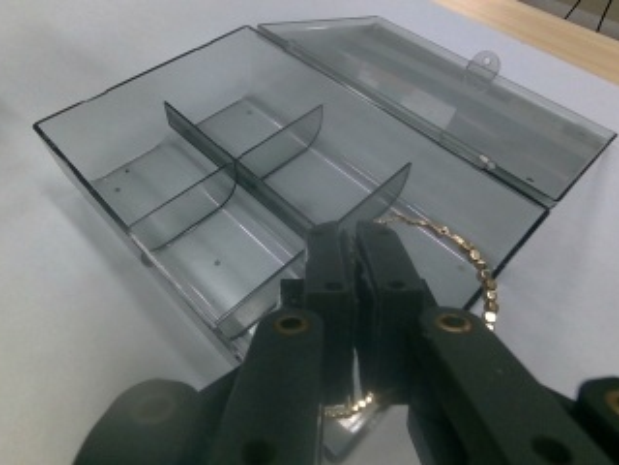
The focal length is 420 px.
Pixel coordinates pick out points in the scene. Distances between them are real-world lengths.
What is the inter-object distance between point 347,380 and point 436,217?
146 millimetres

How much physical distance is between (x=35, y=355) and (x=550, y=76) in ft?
1.101

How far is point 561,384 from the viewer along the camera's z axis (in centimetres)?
16.5

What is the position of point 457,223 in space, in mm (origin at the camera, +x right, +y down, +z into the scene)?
(73, -4, 207)

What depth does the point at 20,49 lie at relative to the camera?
28.8 centimetres

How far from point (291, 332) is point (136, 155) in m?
0.195

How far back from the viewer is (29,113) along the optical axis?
0.251m

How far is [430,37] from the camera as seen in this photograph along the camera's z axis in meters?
0.307

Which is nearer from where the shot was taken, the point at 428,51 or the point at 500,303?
the point at 500,303

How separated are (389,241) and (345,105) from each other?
0.177m

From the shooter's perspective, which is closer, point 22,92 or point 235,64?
point 235,64

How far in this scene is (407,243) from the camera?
200 millimetres

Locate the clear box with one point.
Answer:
[142,136]

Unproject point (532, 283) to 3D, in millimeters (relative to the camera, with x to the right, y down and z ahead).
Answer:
(102, 23, 191)

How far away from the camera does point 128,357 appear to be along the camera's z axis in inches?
6.61

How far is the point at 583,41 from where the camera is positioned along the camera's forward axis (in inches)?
13.84

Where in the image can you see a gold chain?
(472, 256)

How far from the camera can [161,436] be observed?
0.168 ft

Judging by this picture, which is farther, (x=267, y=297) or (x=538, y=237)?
(x=538, y=237)
